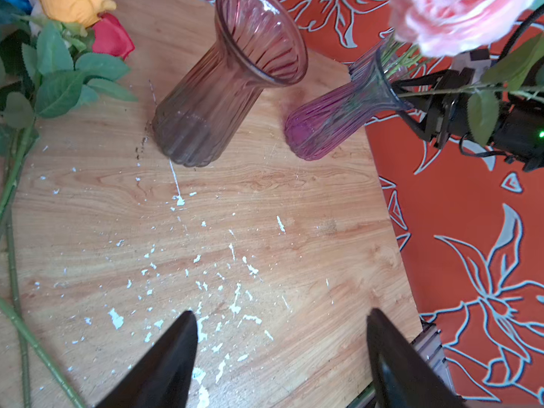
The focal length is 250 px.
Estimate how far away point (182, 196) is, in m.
0.352
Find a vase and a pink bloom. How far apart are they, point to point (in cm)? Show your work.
Vase: at (200, 133), depth ≈ 29.7 cm
Pink bloom: at (112, 41), depth ≈ 30.4 cm
Offset in the image plane ≈ 15.0 cm
Depth offset = 30.4 - 29.7 = 0.7 cm
Straight-line distance = sqrt(offset in the image plane^2 + depth offset^2) = sqrt(15.0^2 + 0.7^2) = 15.0 cm
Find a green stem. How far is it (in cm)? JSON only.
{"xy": [14, 315], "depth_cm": 21.6}
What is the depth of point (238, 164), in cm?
42.6
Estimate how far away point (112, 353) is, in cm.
26.1
